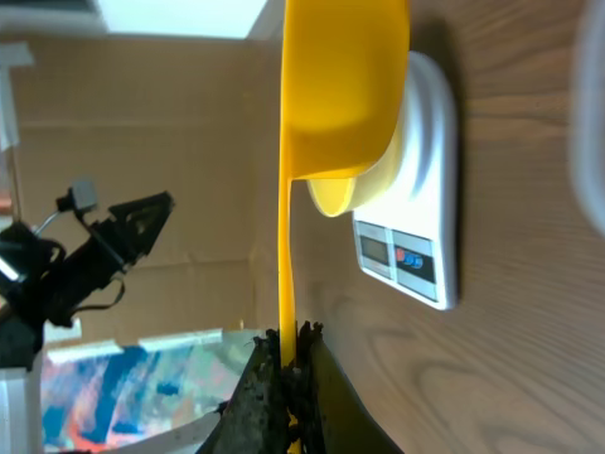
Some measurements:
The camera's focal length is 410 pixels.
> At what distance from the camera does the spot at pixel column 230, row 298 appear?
around 1164 millimetres
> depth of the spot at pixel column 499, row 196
around 297 millimetres
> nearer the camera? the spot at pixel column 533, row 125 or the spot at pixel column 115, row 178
the spot at pixel column 533, row 125
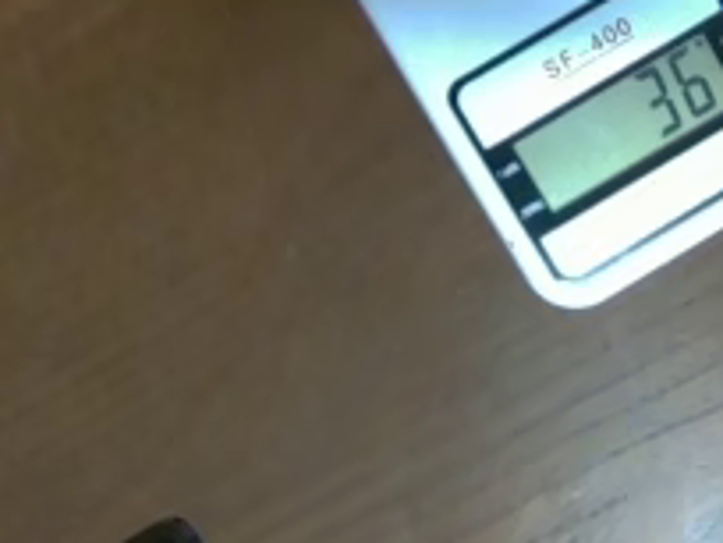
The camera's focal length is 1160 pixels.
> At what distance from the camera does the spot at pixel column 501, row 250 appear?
around 287 millimetres
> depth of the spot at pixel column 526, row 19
around 260 millimetres
